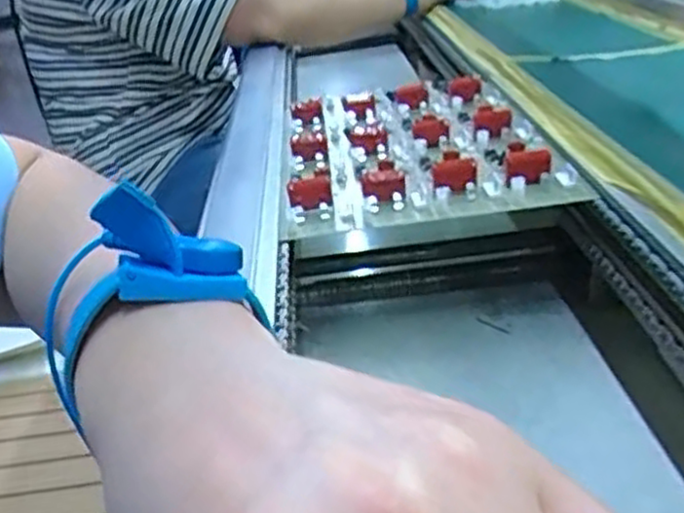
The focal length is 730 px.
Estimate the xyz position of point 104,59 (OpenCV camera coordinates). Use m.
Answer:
(-0.339, -0.276, 1.068)

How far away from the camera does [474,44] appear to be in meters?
0.80

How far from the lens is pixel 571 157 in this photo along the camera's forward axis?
0.48 meters

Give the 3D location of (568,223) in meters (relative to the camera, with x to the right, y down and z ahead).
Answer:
(0.143, -0.019, 0.468)

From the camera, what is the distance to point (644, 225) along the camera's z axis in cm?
37.8

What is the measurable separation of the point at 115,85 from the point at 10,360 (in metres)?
0.48

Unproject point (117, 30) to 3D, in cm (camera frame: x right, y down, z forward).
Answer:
(-30.6, -30.2, 102.2)

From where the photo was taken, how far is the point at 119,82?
3.545 feet

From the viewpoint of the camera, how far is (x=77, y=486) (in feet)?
1.89

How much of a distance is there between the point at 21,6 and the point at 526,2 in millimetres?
725

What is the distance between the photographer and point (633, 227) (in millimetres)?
387

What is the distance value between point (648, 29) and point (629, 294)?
54.1 centimetres

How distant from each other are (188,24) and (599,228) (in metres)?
0.72

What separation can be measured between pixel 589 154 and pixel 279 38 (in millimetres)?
573

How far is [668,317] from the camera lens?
1.139ft

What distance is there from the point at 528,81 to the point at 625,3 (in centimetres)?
35.4

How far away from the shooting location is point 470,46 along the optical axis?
2.674 ft

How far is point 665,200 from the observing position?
0.38m
